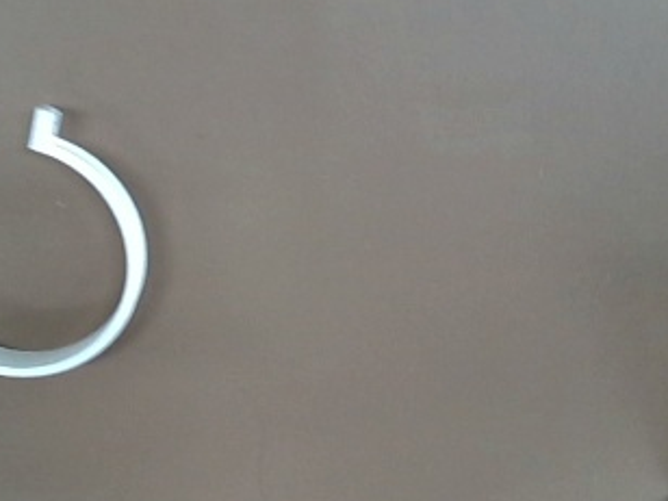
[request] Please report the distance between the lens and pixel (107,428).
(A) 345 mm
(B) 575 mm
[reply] (B) 575 mm
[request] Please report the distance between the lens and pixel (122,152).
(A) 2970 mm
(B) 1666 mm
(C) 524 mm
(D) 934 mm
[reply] (C) 524 mm
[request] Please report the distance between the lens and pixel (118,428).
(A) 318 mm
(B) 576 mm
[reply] (B) 576 mm
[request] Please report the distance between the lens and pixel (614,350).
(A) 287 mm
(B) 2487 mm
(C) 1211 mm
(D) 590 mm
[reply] (D) 590 mm
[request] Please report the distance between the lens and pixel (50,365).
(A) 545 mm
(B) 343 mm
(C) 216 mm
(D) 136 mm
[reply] (A) 545 mm
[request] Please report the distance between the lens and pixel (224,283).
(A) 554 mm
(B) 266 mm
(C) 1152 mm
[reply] (A) 554 mm
